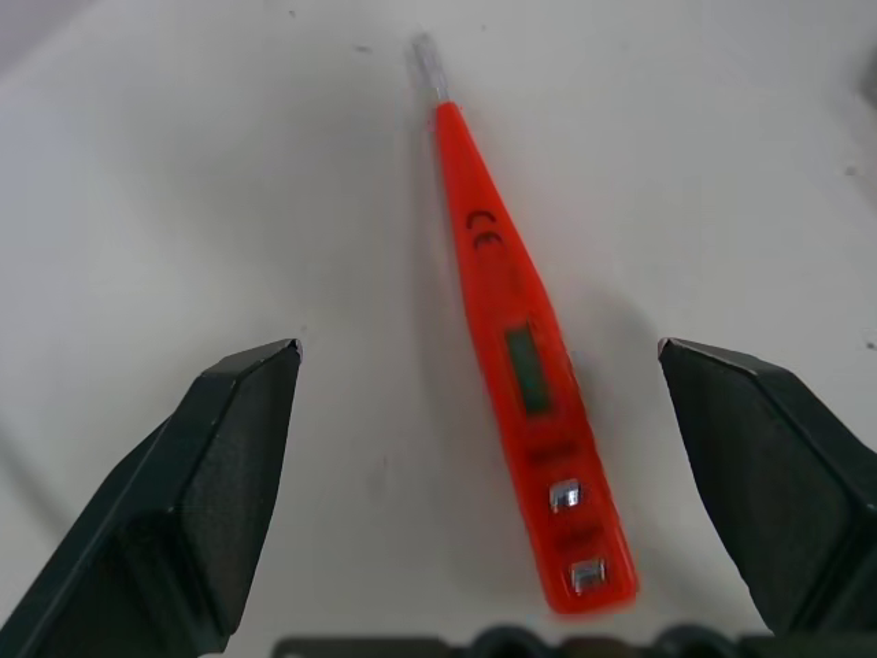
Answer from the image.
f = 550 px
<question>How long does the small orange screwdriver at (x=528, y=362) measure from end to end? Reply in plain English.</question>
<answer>My estimate is 0.12 m.</answer>
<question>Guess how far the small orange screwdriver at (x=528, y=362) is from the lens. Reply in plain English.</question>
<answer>Around 0.10 m.</answer>
